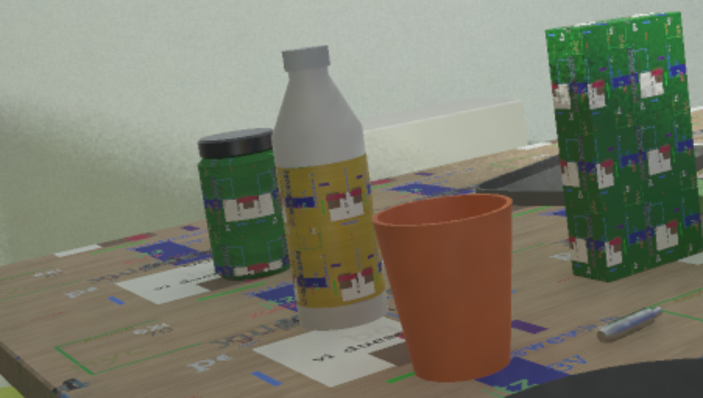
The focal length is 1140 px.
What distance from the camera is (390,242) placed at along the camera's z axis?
60.2 centimetres

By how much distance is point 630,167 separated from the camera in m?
0.752

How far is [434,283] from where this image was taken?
1.951 ft

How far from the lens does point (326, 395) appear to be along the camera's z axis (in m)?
0.622

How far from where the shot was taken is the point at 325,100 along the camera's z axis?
729 mm

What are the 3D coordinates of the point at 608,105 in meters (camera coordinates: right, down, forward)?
(0.169, -0.062, 0.738)

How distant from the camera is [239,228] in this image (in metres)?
0.905

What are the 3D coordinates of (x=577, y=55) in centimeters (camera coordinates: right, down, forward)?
(14.7, -9.4, 73.0)

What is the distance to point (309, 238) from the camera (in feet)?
2.412

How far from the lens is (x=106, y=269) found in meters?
1.044

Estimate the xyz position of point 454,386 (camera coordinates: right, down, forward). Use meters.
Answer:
(0.055, 0.099, 0.604)

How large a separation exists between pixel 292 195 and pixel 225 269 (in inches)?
7.94

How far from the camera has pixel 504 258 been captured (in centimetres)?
60.5
